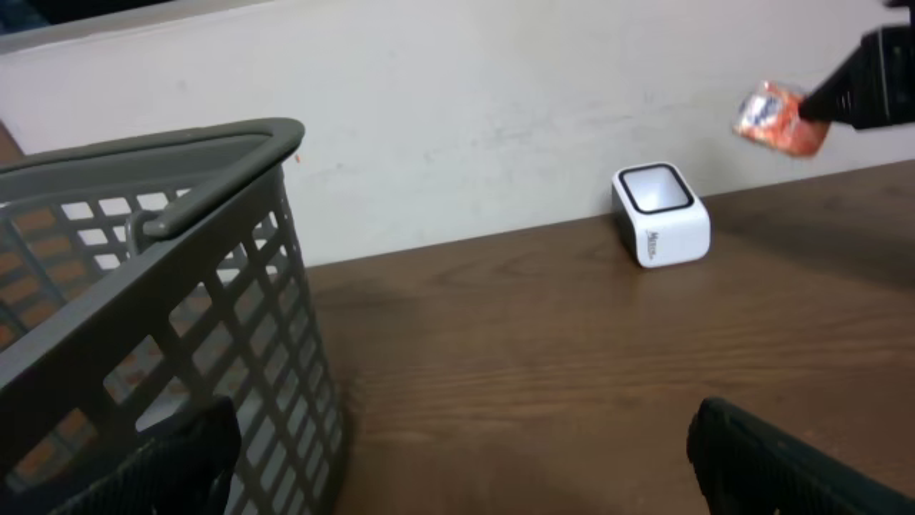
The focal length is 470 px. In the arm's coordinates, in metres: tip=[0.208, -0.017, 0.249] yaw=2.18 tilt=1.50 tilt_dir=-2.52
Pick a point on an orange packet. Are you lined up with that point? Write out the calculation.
Orange packet: pixel (769, 123)
Where the gripper would land if lowered straight down: below the image
Gap right in the image ≈ 0.270 m
Gap up in the image ≈ 0.350 m
Image right, in the arm's axes = (cos(yaw), sin(yaw)) = (cos(2.18), sin(2.18)) = (-0.572, 0.820)
Image up, in the arm's axes = (-sin(yaw), cos(yaw)) = (-0.820, -0.572)
Move = gap right × image right + gap up × image up = 0.270 × (-0.572, 0.820) + 0.350 × (-0.820, -0.572) = (-0.441, 0.021) m
Target = tip + move = (0.208, -0.017) + (-0.441, 0.021) = (-0.233, 0.004) m
Distance to move = √((-0.441)² + 0.021²) = 0.441 m
Lined up (within 0.02 m)? 0.441 ≥ 0.02, so no
